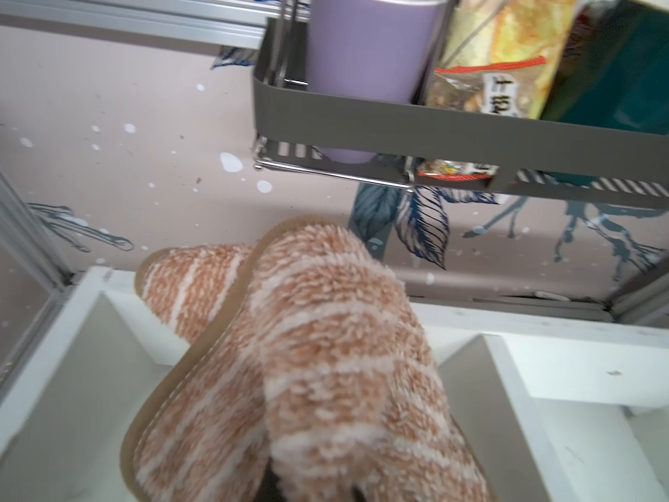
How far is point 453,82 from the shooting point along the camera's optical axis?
0.200 m

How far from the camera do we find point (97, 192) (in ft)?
1.359

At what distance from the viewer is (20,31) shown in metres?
0.269

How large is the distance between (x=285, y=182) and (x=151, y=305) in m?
0.354

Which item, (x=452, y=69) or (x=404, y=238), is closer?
(x=452, y=69)

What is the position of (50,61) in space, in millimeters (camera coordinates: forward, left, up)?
(292, 326, 204)

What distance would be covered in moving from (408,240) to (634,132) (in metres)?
0.356

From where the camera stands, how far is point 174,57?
1.003 feet

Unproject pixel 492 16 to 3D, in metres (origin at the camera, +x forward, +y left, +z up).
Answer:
(0.188, -0.101, 0.141)

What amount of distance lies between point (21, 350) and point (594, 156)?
2.589 ft

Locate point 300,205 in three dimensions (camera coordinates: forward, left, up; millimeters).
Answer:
(469, 59, 72)

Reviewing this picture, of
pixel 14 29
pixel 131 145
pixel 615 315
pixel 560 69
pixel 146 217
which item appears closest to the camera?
pixel 560 69

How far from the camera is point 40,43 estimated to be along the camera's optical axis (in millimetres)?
279

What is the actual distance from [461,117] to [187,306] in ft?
0.626

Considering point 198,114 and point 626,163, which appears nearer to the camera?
point 626,163

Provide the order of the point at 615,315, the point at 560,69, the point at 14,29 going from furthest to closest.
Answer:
the point at 615,315 > the point at 14,29 > the point at 560,69

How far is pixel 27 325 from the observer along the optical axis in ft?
1.532

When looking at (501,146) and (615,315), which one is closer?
(501,146)

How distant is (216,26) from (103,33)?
14.2 cm

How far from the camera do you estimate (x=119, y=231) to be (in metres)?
0.470

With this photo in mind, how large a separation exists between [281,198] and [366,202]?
142mm

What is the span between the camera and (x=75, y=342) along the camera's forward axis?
0.105 m

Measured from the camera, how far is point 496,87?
19.9cm
